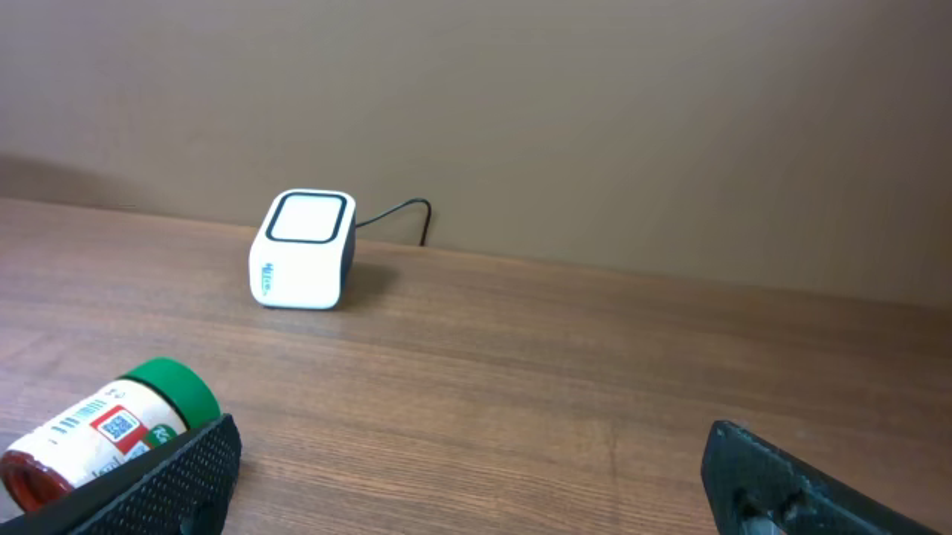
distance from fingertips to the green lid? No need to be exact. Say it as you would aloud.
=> Two hundred sixty-seven millimetres
